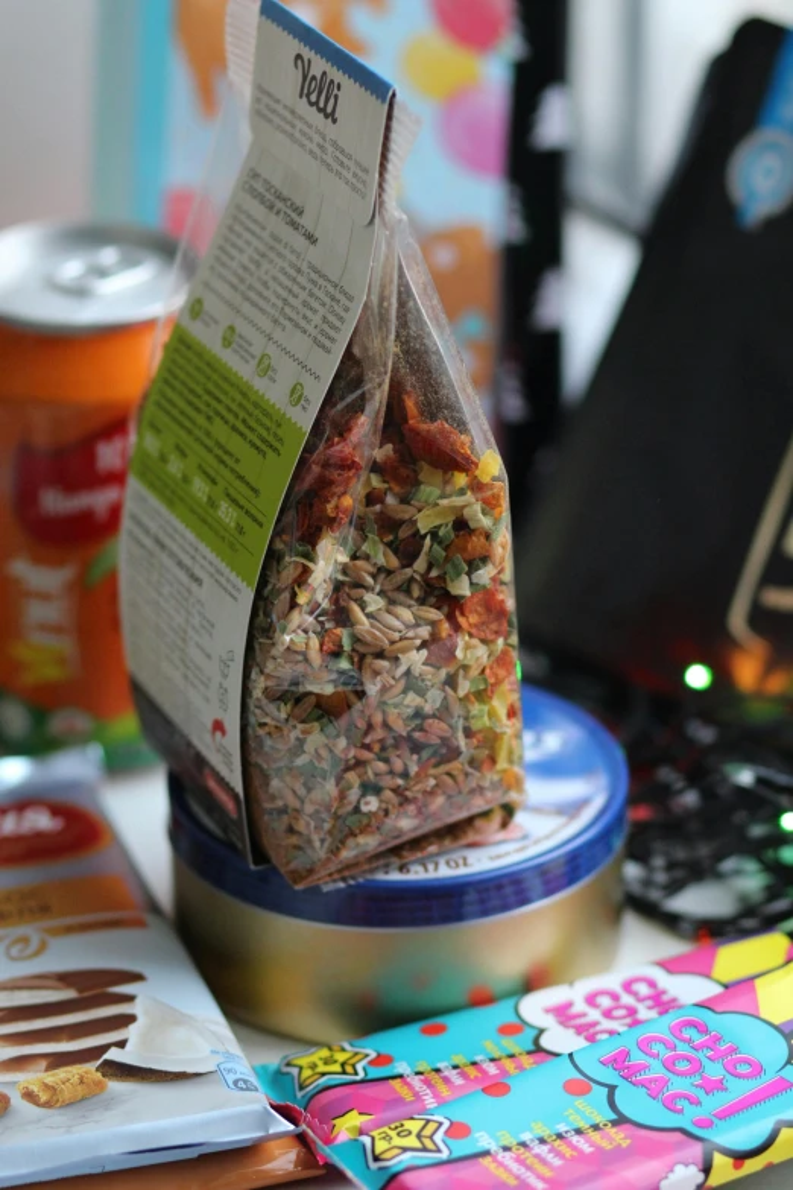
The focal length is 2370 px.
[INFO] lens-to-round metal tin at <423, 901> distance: 23.7 inches.
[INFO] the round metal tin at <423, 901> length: 4.5 inches.
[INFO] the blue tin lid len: 4.2 inches.
